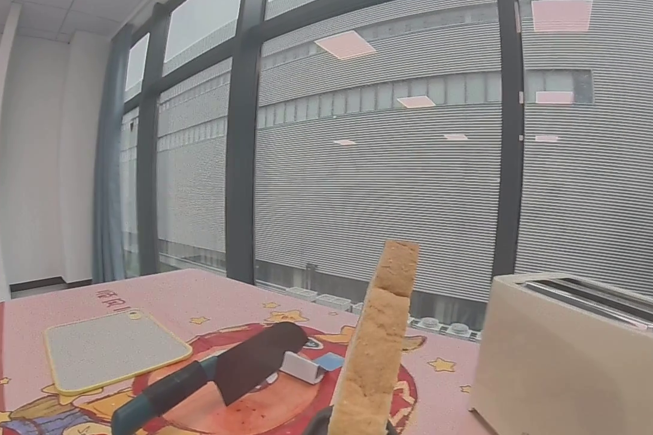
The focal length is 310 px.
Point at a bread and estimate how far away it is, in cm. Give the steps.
Pixel: (375, 358)
Opposite edges: (345, 356), (400, 367)
Apparent span = sqrt((400 - 345)**2 + (367 - 356)**2) = 56 px
True span ~ 1.6 cm
Distance = focal length * true span / apparent span = 310 * 1.6 / 56 = 8.9 cm
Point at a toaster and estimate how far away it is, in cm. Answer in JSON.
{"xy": [601, 393], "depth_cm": 17.2}
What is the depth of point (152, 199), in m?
2.520
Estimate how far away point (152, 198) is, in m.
2.519
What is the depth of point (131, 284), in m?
0.725
